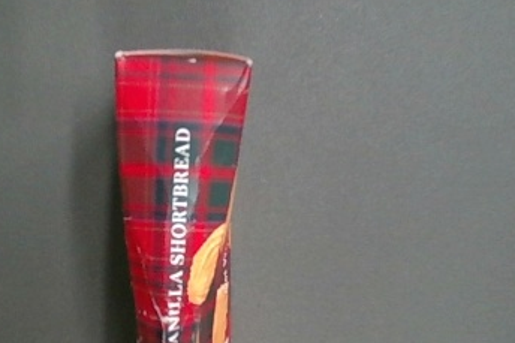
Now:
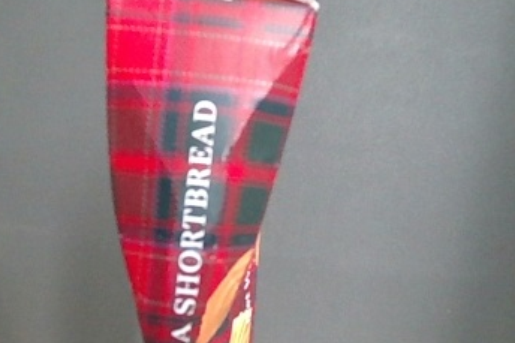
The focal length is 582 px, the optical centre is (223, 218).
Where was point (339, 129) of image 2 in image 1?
[458, 89]
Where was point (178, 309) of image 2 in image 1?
moved
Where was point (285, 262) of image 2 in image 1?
[343, 334]
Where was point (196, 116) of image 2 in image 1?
moved
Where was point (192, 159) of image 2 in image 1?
moved
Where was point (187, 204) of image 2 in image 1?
moved
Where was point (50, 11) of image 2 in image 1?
out of view
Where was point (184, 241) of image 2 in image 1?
moved
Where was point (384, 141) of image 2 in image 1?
out of view
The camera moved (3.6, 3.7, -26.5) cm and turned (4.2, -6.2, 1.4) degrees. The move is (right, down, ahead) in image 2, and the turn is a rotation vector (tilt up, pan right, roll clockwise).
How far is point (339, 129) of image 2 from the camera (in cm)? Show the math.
In image 1: (458, 89)
Lens distortion: small
With the camera's turn undone = (458, 89) rotated by (-4.2, 6.2, -1.4) degrees = (528, 121)
Shift in x = 528 - 339 = 189 px
Pixels from centre = 528 - 223 = 305 px
Depth = (focal length · move right - pixels from centre · move ahead) / shift = (582 · 3.6 - 305 · (-26.5)) / 189 = (2095.2 - (-8082.5)) / 189 = 10177.7 / 189 = 53.9 cm
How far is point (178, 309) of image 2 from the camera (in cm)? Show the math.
In image 1: it moved, so can't triangulate
Depth by eye ≈ 11.8 cm
